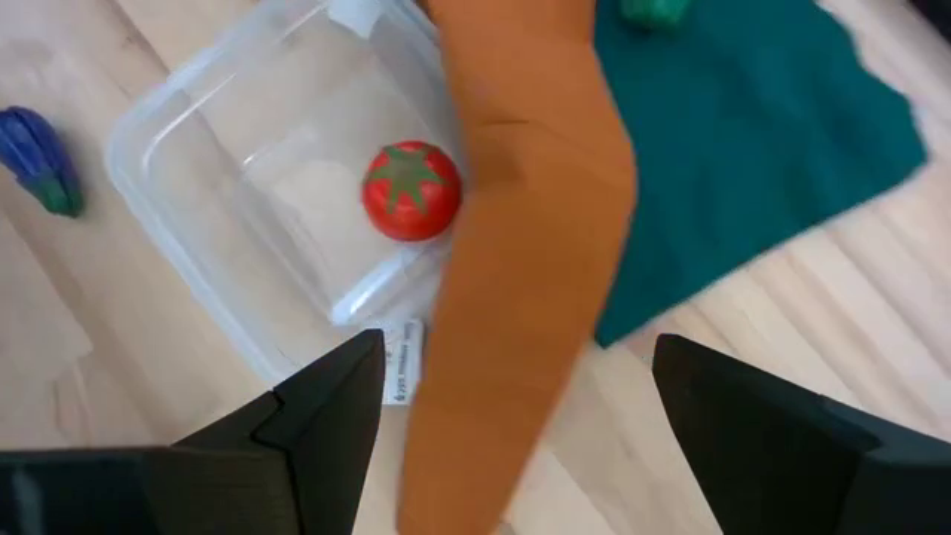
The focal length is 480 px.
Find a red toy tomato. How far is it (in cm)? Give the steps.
Location: (410, 185)
Endpoints: (412, 141), (412, 240)
Size in the image = 240 - 141 = 99 px
Actual size ≈ 5.2 cm
Distance from the camera = focal length * actual size / size in the image = 480 * 5.2 / 99 = 25.2 cm
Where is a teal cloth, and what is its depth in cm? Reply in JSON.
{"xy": [774, 134], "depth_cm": 28.6}
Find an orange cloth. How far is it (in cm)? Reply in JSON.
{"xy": [550, 201], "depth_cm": 20.9}
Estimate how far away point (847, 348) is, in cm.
27.8
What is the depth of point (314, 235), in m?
0.299
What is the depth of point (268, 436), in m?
0.061
